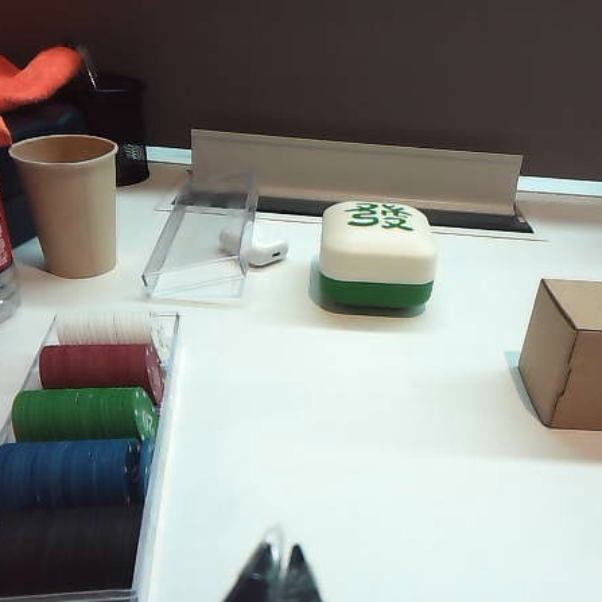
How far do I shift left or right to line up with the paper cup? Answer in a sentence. The arm's lateral step to align the jaws with the paper cup is 183 millimetres to the left.
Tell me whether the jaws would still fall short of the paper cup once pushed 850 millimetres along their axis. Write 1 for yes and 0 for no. 0
